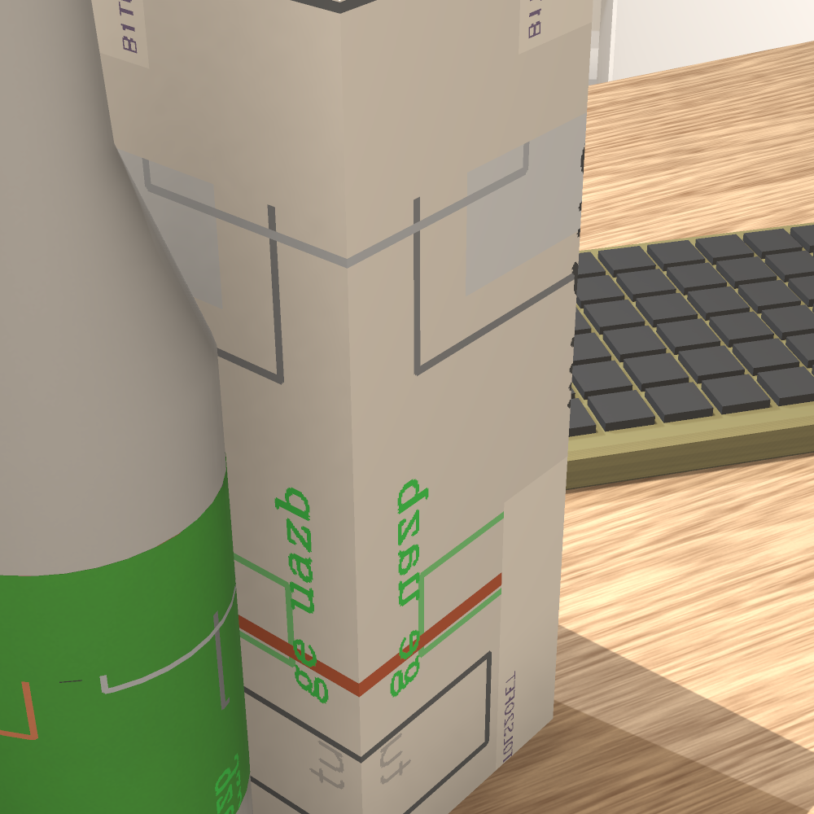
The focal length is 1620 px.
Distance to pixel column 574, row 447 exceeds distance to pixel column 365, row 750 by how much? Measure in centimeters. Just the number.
14.7
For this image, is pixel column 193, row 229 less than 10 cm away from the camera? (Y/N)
N
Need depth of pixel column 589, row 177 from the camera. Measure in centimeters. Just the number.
68.6
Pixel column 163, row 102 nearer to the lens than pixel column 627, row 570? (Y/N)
Y
